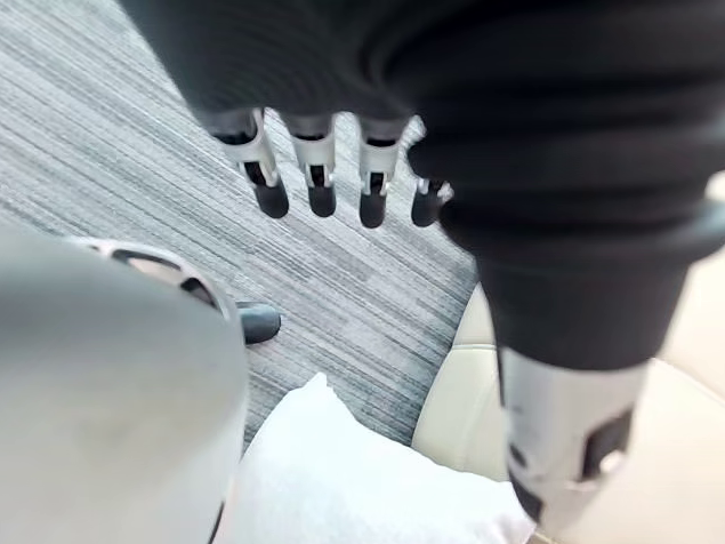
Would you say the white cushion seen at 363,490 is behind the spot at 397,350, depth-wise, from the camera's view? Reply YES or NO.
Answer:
NO.
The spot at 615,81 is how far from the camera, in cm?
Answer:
About 4.3 centimetres.
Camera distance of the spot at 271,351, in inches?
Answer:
About 22.3 inches.
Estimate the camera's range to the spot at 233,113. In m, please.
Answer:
About 0.097 metres.
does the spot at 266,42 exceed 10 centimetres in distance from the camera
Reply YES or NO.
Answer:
NO.
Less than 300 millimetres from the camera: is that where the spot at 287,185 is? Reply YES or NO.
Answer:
NO.
